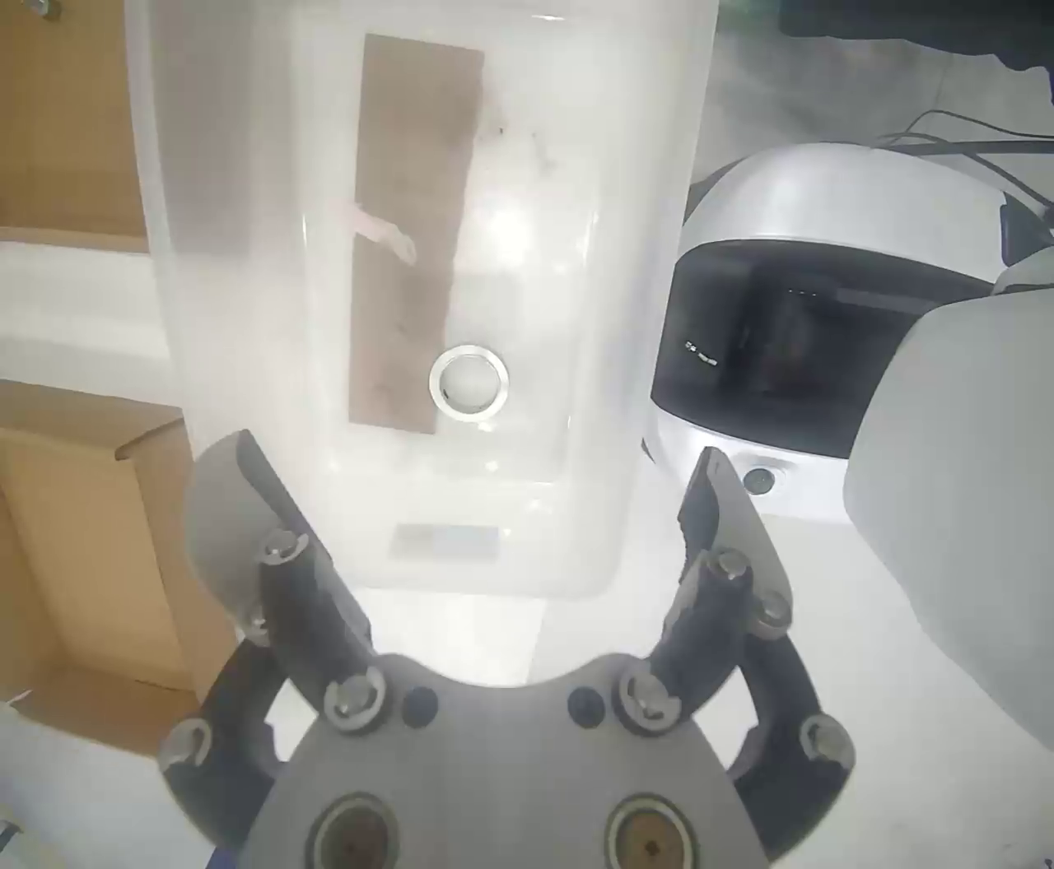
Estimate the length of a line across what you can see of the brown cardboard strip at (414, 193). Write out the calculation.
Actual span: about 22.0 cm
Edges: (397, 430), (425, 43)
Span in the image = sqrt((425 - 397)^2 + (430 - 43)^2) = 388 px
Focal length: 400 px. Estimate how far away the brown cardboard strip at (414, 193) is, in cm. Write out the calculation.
Distance = focal length * actual span / span in the image = 400 * 22.0 / 388 = 22.7 cm
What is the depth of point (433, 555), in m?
0.223
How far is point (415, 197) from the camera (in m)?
0.223
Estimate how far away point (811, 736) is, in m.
0.063
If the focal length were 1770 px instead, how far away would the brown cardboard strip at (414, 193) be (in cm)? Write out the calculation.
Distance = focal length * actual span / span in the image = 1770 * 22.0 / 388 = 100.4 cm
